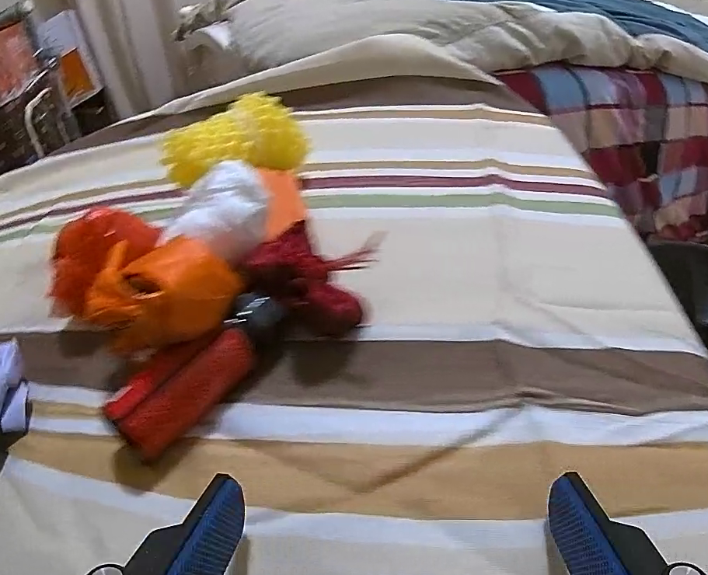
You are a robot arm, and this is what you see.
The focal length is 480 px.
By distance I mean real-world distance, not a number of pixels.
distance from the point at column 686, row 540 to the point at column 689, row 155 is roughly 81.3cm
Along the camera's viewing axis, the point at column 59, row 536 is 11.9cm out.
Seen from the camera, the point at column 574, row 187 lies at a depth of 24.1cm.
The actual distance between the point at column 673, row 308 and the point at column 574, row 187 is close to 9.9cm.
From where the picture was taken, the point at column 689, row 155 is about 66.7cm away.
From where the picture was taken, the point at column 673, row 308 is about 16.6cm away.
